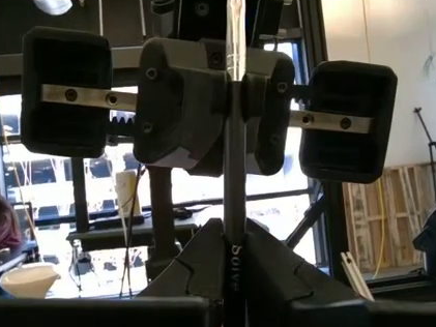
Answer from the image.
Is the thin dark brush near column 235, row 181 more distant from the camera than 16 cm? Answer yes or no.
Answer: no
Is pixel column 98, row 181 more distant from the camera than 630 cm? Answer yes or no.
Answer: no
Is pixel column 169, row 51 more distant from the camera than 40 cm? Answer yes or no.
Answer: no
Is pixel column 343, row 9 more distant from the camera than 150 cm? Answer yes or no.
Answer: yes
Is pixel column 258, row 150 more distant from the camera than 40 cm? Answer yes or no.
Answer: no
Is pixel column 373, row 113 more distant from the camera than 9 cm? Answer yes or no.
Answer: yes
